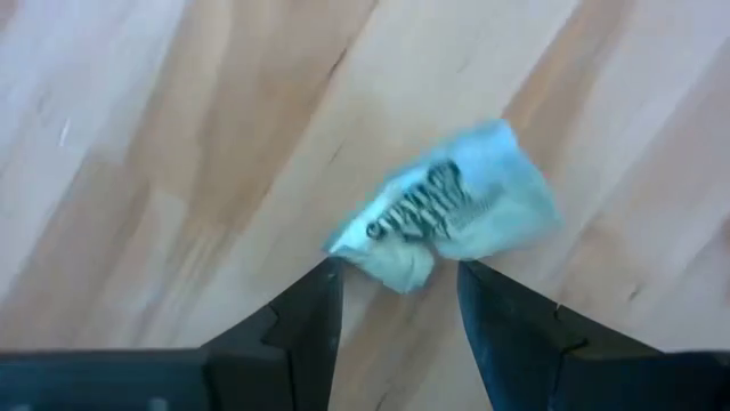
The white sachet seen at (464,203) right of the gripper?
yes

